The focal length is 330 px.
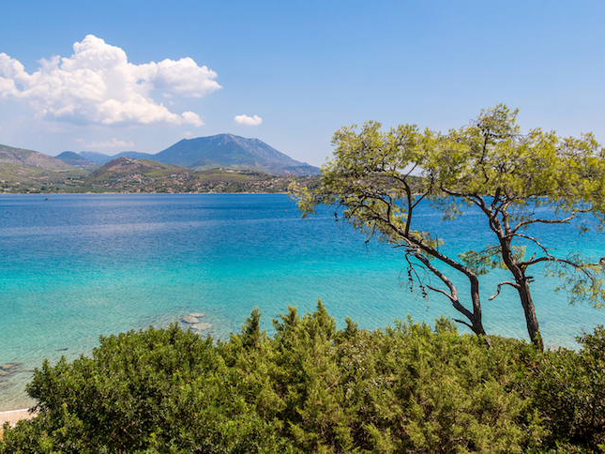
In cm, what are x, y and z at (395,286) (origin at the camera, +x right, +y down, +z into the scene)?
(822, 544, 3092)

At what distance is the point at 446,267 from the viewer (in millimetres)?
37779

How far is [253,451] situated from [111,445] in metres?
2.41

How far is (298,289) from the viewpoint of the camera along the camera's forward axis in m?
29.6

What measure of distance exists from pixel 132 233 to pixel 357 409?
215ft

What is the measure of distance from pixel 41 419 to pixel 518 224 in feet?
45.9

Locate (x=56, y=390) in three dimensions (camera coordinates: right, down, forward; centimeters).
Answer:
(-440, 293, 538)

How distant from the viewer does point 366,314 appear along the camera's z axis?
24345 millimetres

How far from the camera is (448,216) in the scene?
13455 mm

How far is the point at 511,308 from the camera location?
26.7 metres

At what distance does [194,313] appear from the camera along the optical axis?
2336 centimetres

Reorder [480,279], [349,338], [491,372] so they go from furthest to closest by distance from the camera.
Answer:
[480,279] > [349,338] > [491,372]

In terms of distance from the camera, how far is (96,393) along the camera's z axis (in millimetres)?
5170

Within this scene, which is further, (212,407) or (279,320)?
(279,320)

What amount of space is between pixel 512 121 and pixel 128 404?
12.9 metres

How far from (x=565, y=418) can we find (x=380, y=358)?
321 centimetres

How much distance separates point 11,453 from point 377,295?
25.9 m

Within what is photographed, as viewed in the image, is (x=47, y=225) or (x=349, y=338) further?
(x=47, y=225)

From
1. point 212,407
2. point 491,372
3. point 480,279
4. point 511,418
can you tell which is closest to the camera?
point 212,407

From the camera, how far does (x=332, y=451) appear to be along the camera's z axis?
18.8ft

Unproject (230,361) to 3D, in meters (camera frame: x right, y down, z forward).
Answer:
(-2.03, 3.72, 8.84)

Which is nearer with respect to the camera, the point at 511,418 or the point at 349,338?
the point at 511,418

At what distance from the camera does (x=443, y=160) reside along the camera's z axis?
10.7 m
